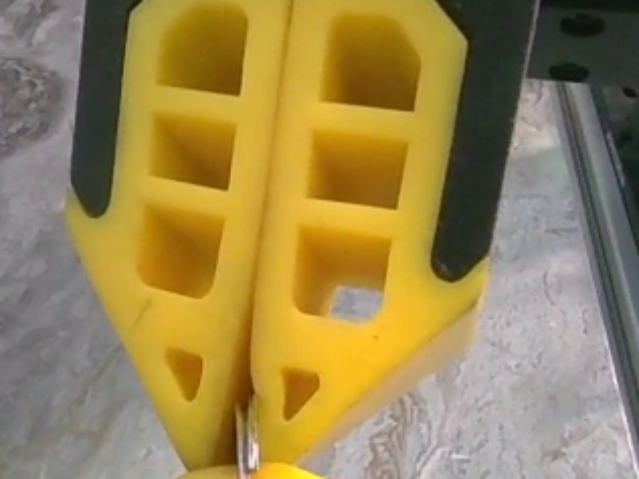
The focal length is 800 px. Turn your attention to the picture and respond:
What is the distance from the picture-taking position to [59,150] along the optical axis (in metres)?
0.432

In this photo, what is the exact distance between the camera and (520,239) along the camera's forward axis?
37.2 centimetres

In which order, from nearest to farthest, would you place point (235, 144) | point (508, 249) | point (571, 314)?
point (235, 144) < point (571, 314) < point (508, 249)

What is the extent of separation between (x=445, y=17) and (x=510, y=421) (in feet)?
0.784

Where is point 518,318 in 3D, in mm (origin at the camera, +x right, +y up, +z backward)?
(80, -32, -336)

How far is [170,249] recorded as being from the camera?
0.100 m

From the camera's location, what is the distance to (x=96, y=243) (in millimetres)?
95

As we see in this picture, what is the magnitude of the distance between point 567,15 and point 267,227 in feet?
0.217

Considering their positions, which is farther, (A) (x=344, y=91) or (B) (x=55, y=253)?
(B) (x=55, y=253)

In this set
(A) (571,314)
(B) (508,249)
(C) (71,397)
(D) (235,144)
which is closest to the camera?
(D) (235,144)

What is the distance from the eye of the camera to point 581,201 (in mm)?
392

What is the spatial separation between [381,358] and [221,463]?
0.024 meters

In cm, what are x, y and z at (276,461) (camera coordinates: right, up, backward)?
(-0.5, -2.6, -9.2)

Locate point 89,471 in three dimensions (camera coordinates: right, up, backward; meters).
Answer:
(-0.083, -0.084, -0.282)

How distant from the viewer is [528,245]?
1.210 ft

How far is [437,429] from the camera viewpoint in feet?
0.973

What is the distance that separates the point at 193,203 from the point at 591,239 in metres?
0.312

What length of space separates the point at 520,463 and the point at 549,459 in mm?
10

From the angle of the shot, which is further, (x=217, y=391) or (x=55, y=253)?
(x=55, y=253)

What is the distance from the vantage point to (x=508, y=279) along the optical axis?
0.352m

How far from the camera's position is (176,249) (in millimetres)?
101

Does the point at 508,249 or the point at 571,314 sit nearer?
the point at 571,314

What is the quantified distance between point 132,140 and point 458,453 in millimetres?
226
